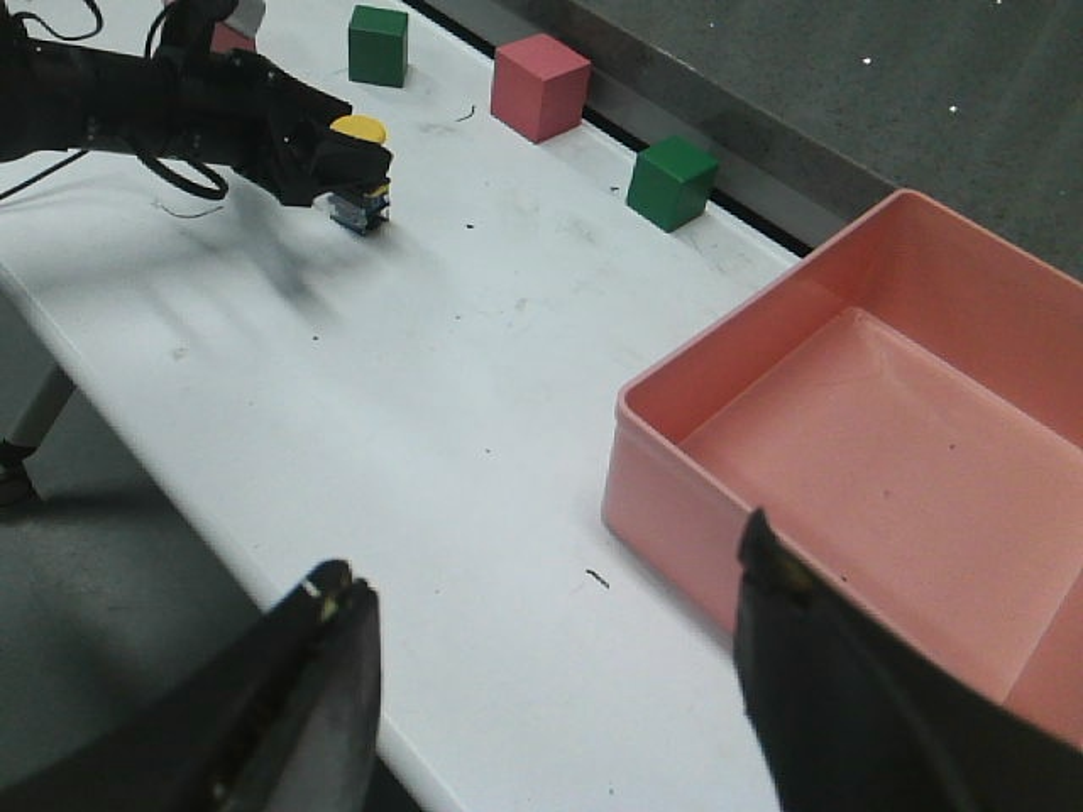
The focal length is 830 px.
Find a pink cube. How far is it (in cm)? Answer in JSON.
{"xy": [538, 76], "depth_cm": 68.7}
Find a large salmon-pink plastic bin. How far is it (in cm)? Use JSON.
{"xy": [889, 401], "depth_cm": 56.9}
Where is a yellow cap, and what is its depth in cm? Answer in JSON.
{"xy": [362, 127], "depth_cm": 56.9}
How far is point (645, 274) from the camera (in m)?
0.631
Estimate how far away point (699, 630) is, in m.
0.439
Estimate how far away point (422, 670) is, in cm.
40.4
